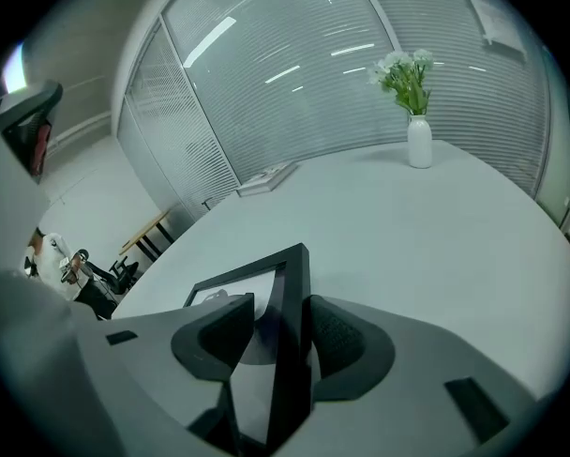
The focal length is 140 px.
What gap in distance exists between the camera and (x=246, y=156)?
2.739ft

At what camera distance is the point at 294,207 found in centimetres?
30.3

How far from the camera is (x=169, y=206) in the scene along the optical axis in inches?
69.82

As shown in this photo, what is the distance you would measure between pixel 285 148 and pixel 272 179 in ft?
1.181

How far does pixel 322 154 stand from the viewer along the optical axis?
66.5 centimetres

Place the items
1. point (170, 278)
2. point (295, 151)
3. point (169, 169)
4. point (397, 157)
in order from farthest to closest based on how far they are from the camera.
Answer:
point (169, 169)
point (295, 151)
point (397, 157)
point (170, 278)

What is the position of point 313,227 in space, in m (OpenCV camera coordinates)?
(0.046, -0.001, 0.226)

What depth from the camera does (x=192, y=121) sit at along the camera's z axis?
2.478ft

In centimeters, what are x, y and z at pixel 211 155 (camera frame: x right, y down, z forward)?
(-54.8, -54.6, 91.2)

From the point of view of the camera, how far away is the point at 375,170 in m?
0.314

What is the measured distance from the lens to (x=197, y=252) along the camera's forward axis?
1.019 ft

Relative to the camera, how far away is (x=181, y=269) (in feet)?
0.906

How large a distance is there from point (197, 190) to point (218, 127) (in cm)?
72.2

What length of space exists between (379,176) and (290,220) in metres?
0.229

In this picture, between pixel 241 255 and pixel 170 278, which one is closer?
pixel 241 255

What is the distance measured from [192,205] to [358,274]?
1794mm

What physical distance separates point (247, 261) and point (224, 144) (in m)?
0.932

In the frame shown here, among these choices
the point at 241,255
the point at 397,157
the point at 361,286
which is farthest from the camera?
the point at 397,157

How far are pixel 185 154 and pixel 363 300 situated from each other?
4.791 ft

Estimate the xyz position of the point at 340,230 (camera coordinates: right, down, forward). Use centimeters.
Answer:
(8.1, 0.3, 19.8)

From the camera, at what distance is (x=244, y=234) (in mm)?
293

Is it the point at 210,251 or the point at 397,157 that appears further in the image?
the point at 397,157

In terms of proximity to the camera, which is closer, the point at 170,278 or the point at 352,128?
the point at 170,278
